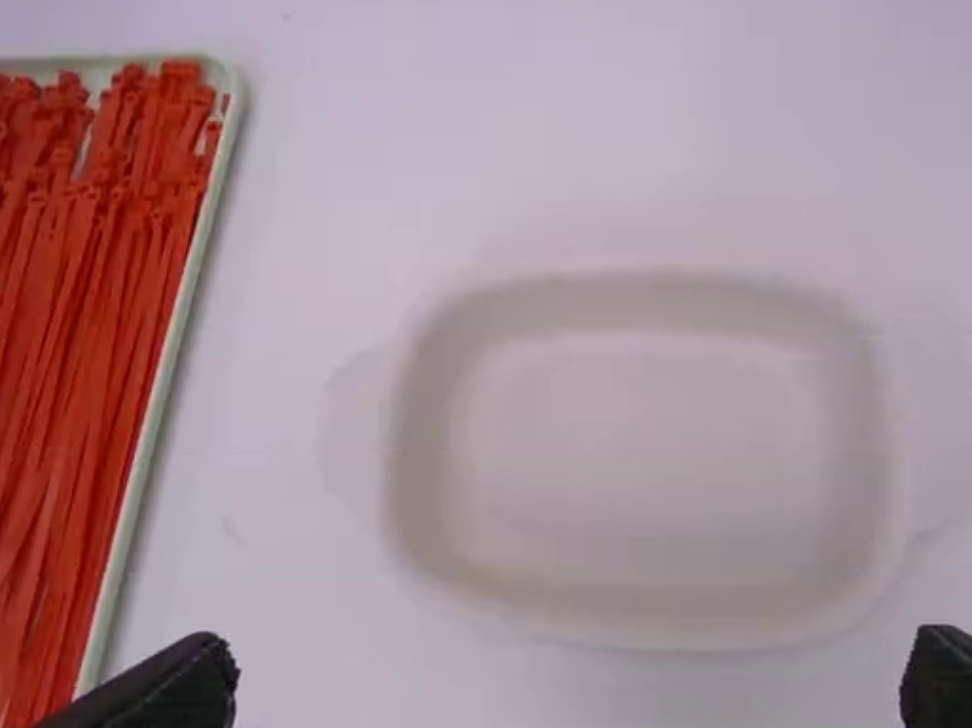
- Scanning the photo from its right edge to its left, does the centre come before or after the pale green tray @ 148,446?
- Before
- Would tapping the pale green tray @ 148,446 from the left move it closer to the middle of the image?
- Yes
